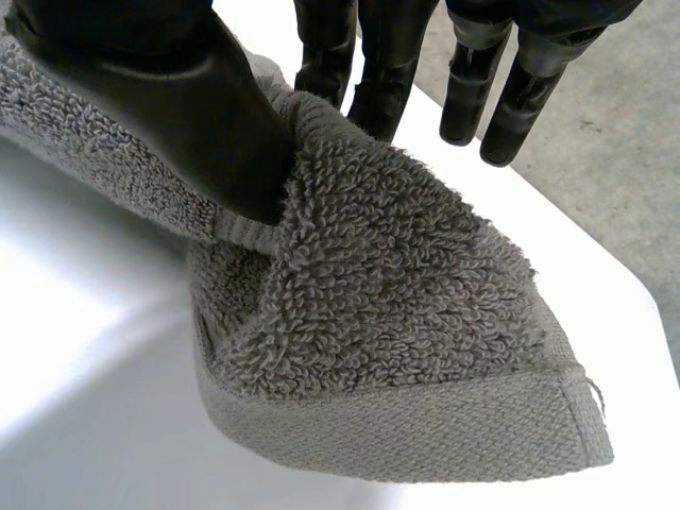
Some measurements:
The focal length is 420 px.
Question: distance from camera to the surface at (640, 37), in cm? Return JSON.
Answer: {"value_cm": 50}

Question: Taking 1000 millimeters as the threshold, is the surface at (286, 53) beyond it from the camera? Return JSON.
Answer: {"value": false}

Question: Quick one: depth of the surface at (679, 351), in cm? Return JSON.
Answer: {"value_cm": 63}

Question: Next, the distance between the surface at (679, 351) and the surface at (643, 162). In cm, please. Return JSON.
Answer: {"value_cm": 30}

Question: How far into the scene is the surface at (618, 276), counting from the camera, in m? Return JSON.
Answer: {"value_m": 0.58}

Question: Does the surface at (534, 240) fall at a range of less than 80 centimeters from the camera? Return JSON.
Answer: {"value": true}

